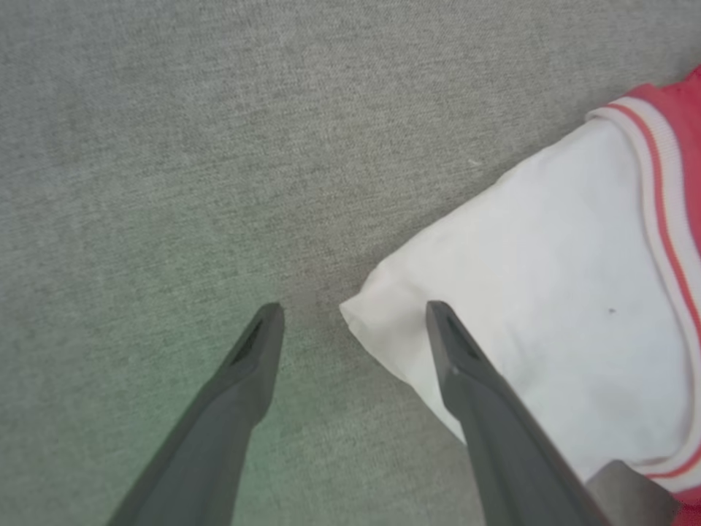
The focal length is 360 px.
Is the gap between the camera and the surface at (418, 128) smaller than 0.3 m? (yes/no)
Yes
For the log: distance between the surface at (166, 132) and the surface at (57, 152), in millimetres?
approx 40 mm
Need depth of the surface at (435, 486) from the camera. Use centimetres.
Maybe 13.9 cm.
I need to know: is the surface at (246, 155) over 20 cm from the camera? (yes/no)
No
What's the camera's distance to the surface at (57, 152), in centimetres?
Roughly 13.0 cm from the viewpoint.
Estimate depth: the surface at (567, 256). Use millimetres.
It's roughly 130 mm from the lens.
